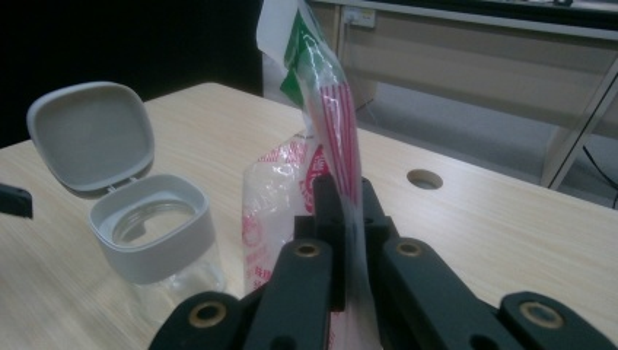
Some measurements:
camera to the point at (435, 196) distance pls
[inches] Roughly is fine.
17 in
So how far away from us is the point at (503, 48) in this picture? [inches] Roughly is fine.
58 in
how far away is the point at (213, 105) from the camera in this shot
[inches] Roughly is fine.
25 in
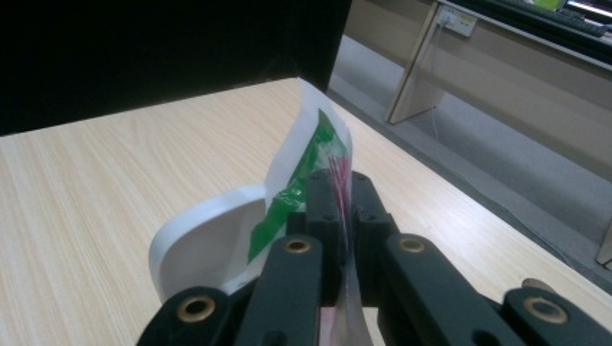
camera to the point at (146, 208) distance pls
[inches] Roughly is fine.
14 in
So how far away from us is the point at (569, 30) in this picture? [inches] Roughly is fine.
43 in
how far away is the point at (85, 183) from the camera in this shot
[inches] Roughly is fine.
14 in
